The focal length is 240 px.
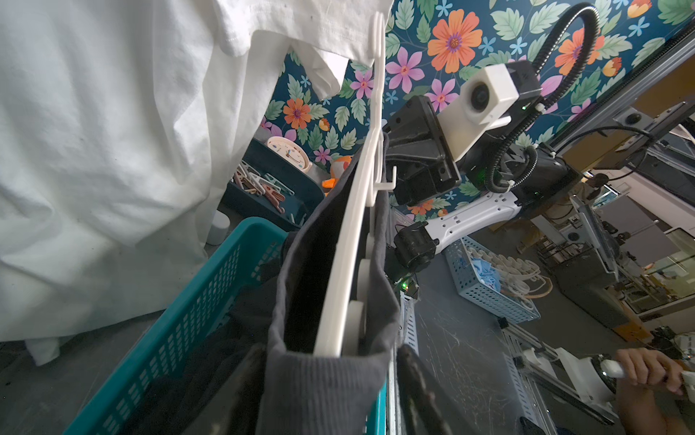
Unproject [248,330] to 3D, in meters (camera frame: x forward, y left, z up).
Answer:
(0.307, 0.111, -0.131)

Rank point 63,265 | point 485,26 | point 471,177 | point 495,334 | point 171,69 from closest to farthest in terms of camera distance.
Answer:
point 171,69 < point 63,265 < point 471,177 < point 485,26 < point 495,334

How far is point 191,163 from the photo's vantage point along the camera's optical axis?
269 mm

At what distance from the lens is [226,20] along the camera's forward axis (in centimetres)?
17.8

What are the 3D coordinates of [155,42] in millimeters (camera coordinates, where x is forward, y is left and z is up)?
(186, 138, 127)

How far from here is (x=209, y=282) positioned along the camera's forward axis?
0.277 metres

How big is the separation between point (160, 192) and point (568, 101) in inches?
36.30

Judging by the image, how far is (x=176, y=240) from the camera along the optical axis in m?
0.314

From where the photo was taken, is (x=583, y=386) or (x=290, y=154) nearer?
(x=290, y=154)

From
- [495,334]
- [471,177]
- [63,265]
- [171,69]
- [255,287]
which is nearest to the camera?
[171,69]

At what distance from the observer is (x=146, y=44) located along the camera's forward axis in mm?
195

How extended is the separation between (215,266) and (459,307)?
2.292 ft

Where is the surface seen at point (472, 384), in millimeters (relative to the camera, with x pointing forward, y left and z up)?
(550, -311, -351)

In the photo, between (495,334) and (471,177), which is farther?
(495,334)

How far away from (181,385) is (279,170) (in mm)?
427

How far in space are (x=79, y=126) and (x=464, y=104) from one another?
0.319m

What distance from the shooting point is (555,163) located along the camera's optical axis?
443 millimetres

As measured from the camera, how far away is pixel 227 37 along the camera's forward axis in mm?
189

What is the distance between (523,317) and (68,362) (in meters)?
1.068

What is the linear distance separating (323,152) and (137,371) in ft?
2.350

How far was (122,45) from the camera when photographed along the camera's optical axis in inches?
7.42

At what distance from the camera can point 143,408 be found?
0.217 m

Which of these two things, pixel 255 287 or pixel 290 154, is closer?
pixel 255 287
